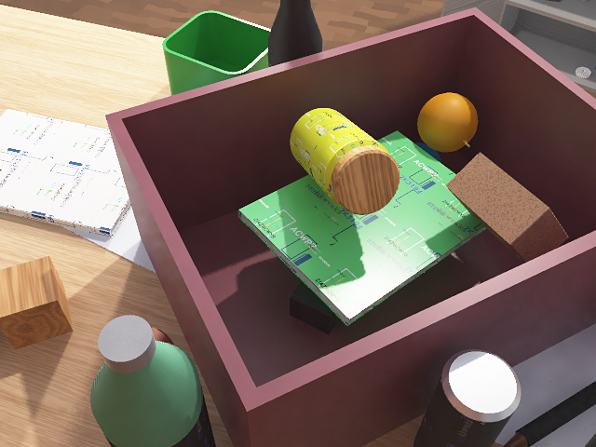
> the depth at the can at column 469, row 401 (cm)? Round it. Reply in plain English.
40 centimetres or so.
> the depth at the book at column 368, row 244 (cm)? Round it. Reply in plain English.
55 centimetres or so.
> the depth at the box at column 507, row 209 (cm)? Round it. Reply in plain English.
51 centimetres or so.
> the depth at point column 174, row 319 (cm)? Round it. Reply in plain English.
60 centimetres or so.
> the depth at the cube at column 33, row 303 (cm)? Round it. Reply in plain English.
54 centimetres or so.
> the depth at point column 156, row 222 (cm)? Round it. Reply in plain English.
45 centimetres or so.
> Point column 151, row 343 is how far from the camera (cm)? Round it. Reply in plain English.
Looks like 35 centimetres.
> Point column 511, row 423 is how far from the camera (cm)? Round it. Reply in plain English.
Close to 53 centimetres.
